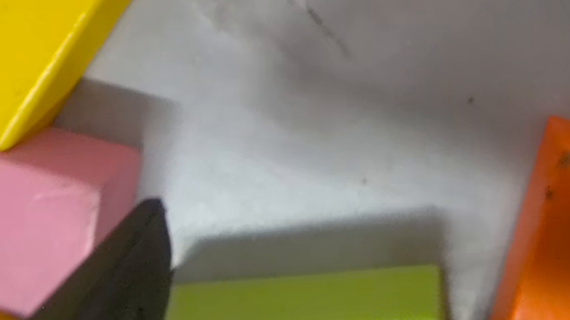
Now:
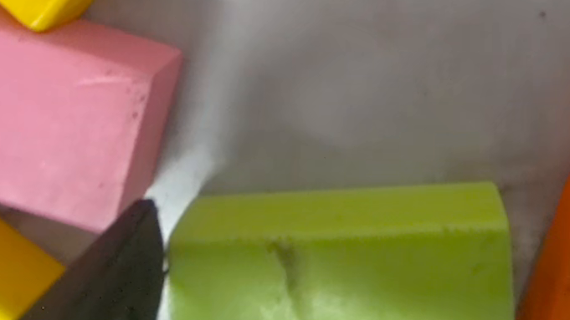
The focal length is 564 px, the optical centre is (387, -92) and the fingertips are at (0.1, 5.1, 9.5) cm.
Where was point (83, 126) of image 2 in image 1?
[45, 234]
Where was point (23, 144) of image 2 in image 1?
out of view
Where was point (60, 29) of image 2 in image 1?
[23, 146]
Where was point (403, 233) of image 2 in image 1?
out of view
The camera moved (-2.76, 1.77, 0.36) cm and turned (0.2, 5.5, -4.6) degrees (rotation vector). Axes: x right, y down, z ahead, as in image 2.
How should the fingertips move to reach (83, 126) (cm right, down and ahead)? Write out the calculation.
Match in image 1: (45, 234)
Lens distortion: small
With the camera's turn undone = (45, 234) rotated by (-0.2, -5.5, 4.6) degrees = (-62, 227)
Disparity in x = -62 - 83 = -145 px
Pixels from centre = -62 - 387 = -449 px
Depth = (focal length * move right - pixels from centre * move ahead) / disparity = (564 * (-2.76) - (-449) * 0.36) / (-145) = (-1556.64 - (-161.64)) / (-145) = -1395 / (-145) = 9.6 cm
Right of the camera ≈ -5.2 cm
Down from the camera ≈ 3.5 cm
From the fingertips = (right, down, depth) - fingertips = (-5.2, 3.5, 9.6) - (0.1, 5.1, 9.5) = (-5.3, -1.6, 0.1) cm
If I closed now, would that point be between the fingertips? no
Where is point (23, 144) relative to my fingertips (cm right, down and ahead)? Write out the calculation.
Match in image 1: out of view, so can't triangulate
Estimated depth ≈ 9.7 cm
Right of the camera ≈ -6.3 cm
Down from the camera ≈ 3.8 cm
From the fingertips = (right, down, depth) - fingertips = (-6.3, 3.8, 9.7) - (0.1, 5.1, 9.5) = (-6.4, -1.3, 0.2) cm
If I closed now, would that point be between the fingertips? no
